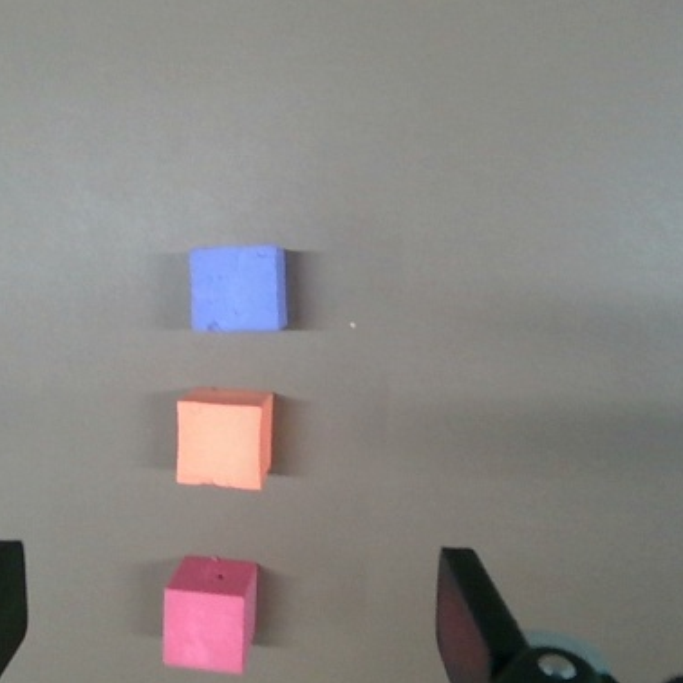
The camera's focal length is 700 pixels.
Input: Measured only along the gripper's pointing direction, how far away from the fingertips is the orange block near (224, 423), in inches? Reply in plain English.
Output: The axial distance from the jaws to the orange block near (224, 423) is 12.9 inches.
Input: how far is the orange block near (224, 423) off the gripper centerline, left or right, in inches? Reply in plain English.
Output: Taken left-right from the claw, the orange block near (224, 423) is located 1.0 inches left.
